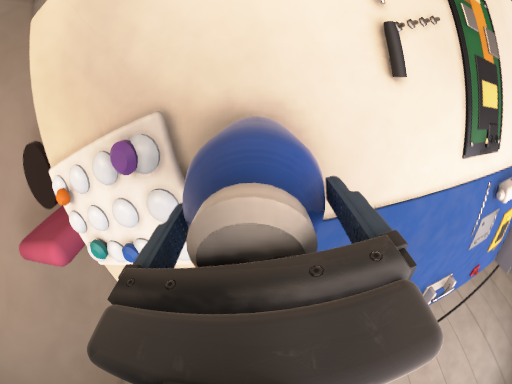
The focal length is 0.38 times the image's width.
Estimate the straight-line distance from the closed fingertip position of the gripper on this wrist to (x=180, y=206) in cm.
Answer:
6.0

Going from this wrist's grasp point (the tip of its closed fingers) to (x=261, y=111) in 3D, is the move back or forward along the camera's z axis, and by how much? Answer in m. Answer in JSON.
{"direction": "forward", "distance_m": 0.058}

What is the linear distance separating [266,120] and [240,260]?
13.1cm

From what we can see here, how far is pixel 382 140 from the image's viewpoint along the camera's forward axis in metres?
0.219

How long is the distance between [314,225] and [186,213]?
8.5 cm

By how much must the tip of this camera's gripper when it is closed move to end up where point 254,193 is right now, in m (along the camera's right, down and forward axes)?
(-0.001, -0.007, -0.071)

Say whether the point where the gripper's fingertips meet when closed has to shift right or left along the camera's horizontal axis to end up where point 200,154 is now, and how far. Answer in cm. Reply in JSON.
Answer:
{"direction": "left", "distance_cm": 3.5}

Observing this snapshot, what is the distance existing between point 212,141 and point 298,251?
85 mm

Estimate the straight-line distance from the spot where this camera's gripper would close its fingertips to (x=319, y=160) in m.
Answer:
0.124

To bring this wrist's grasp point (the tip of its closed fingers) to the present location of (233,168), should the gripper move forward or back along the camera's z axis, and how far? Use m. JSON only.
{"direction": "back", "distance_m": 0.049}

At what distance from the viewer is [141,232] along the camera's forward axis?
0.271 m

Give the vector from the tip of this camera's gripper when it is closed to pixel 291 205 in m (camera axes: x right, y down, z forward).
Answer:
(0.015, -0.001, -0.070)

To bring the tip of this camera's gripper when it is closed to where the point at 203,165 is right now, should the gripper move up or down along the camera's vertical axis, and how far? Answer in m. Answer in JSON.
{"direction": "up", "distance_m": 0.022}

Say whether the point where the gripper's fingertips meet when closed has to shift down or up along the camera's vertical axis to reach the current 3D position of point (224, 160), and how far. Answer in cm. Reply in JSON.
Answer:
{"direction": "up", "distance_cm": 2.4}

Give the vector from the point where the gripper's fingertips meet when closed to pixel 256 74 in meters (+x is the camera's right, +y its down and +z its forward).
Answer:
(0.000, -0.138, 0.039)

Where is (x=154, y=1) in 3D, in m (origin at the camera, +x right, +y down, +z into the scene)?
(-0.128, -0.241, 0.139)

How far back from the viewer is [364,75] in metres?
0.184

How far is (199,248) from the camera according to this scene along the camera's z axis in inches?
3.20

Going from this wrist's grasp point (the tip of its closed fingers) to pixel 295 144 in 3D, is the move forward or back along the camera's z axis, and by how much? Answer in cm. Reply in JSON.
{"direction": "back", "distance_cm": 3.5}

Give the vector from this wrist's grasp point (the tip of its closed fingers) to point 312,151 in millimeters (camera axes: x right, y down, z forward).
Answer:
(69, -57, 78)
